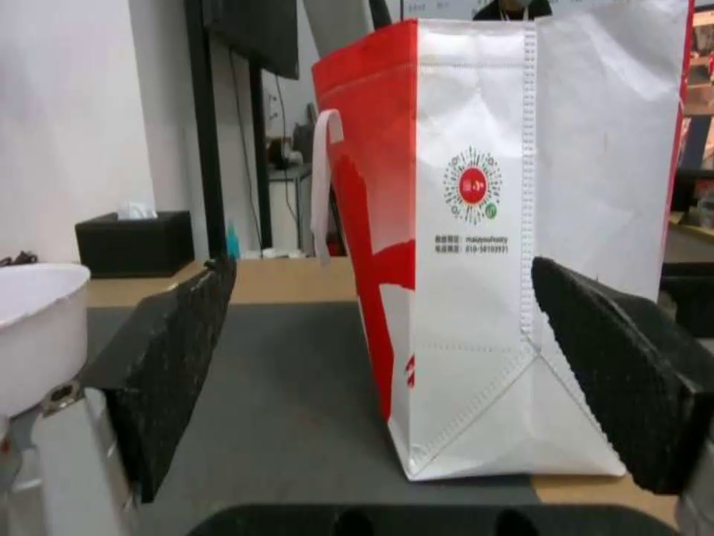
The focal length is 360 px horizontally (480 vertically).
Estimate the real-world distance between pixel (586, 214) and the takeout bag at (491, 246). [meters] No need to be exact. ~0.07 meters
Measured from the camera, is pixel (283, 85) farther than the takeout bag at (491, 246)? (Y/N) Y
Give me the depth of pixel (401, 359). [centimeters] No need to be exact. ~32 centimeters
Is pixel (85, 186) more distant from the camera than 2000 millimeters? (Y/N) N
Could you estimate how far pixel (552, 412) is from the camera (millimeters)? ~308 millimeters
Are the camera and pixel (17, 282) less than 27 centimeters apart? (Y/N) N
